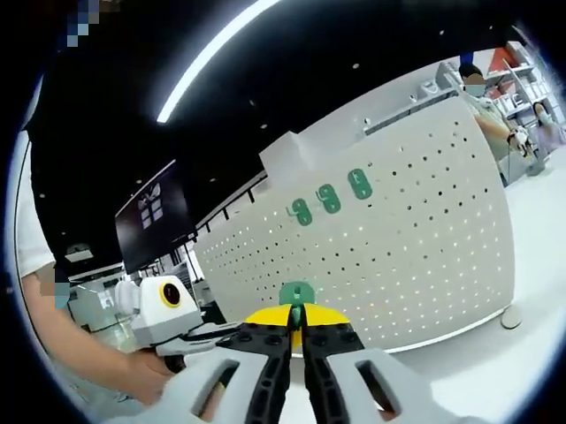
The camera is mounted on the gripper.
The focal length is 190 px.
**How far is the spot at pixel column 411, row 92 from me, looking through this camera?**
1870 mm from the camera.

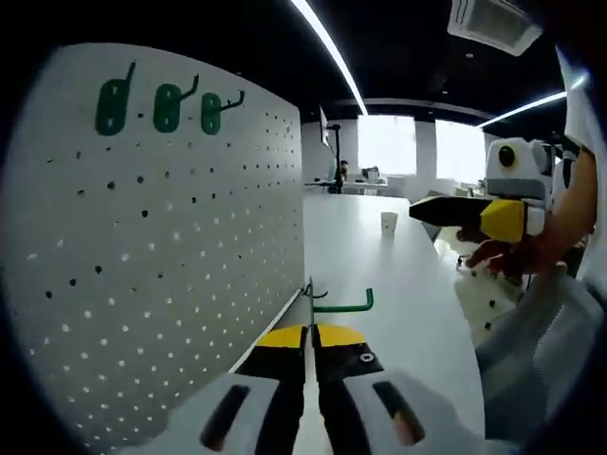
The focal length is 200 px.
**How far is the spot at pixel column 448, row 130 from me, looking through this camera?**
4020 mm from the camera.

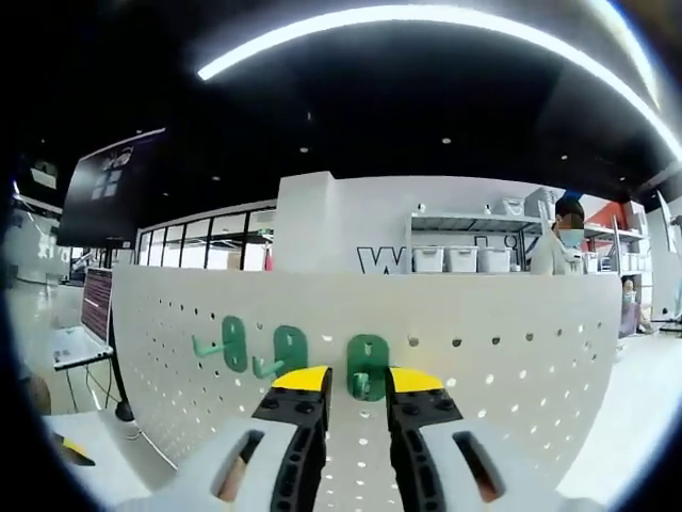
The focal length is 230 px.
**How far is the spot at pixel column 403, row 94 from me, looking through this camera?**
1660 mm from the camera.

